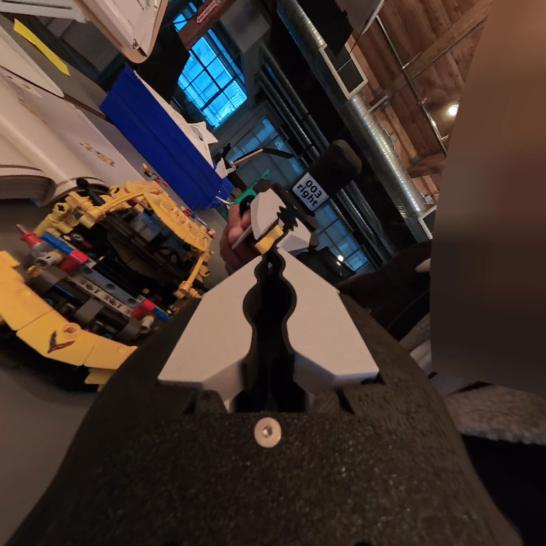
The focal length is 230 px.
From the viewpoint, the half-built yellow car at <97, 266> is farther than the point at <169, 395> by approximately 86 mm.
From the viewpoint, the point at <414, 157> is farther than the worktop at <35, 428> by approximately 3900 mm.
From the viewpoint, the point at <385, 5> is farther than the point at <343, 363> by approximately 2664 mm.
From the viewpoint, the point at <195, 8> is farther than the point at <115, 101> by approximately 4087 mm.
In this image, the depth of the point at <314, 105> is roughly 4978 mm.
